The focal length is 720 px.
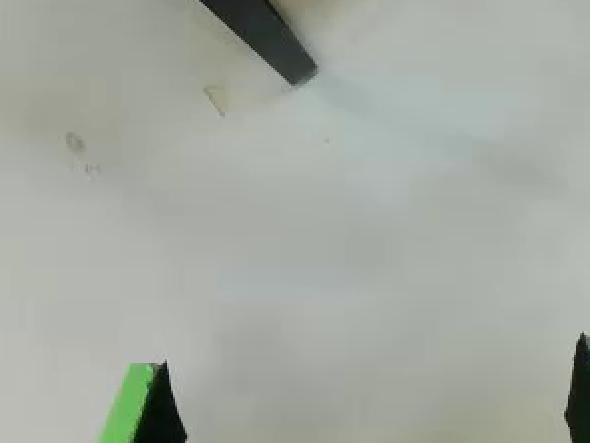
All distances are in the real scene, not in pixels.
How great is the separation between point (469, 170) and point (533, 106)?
31 mm

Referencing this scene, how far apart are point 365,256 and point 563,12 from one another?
0.109 metres

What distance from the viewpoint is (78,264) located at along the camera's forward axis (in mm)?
267

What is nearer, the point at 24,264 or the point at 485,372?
the point at 485,372

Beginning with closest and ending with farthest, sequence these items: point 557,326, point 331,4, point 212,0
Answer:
1. point 212,0
2. point 557,326
3. point 331,4

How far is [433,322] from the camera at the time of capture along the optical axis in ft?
0.780

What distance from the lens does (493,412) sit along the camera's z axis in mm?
232

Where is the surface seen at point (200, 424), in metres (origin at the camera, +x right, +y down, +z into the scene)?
(-0.034, 0.073, 0.254)

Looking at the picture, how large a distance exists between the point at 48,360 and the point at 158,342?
0.158ft

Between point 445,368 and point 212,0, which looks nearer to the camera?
point 212,0

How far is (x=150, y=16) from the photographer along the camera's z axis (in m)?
0.265

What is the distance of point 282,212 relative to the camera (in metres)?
0.250

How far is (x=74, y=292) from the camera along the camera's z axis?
0.266m

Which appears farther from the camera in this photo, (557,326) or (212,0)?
(557,326)

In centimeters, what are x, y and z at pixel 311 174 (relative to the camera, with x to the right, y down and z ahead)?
(0.6, -1.6, 24.9)

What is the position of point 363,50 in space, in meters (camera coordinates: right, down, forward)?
(0.024, -0.059, 0.247)

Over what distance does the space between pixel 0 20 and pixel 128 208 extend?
0.103m

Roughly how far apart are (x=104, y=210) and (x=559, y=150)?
0.165 metres

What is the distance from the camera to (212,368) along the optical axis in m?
0.253

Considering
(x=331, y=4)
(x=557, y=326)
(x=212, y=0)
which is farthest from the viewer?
(x=331, y=4)

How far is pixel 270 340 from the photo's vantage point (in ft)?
0.818

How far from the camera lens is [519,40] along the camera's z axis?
0.235m

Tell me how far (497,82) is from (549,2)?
3.5 cm
